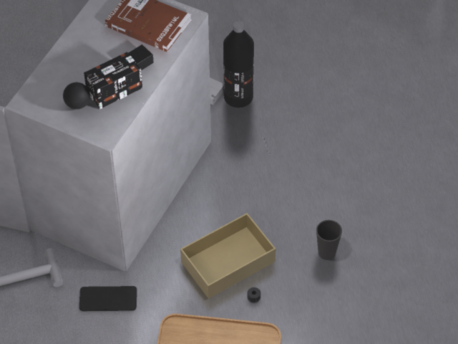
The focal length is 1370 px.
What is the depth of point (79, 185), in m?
3.47
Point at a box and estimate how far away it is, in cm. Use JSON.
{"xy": [113, 79], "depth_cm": 331.3}
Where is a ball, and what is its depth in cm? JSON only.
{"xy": [76, 95], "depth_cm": 330.5}
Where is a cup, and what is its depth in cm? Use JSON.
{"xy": [328, 239], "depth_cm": 372.8}
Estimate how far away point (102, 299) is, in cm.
364.4
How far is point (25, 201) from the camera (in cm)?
367.6
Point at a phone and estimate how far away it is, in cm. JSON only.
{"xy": [108, 298], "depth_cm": 364.6}
